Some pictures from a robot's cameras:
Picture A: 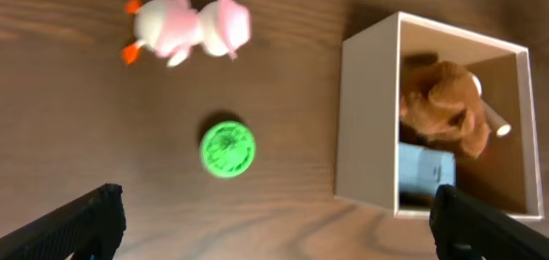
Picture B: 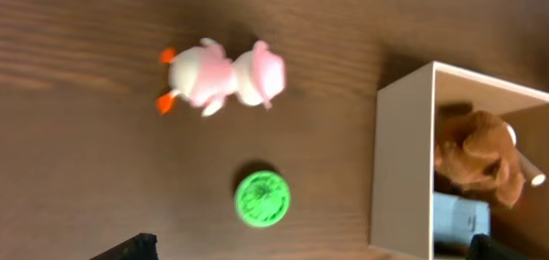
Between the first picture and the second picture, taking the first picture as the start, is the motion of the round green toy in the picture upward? No.
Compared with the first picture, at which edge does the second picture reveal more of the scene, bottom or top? Top.
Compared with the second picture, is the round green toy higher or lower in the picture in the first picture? Higher.
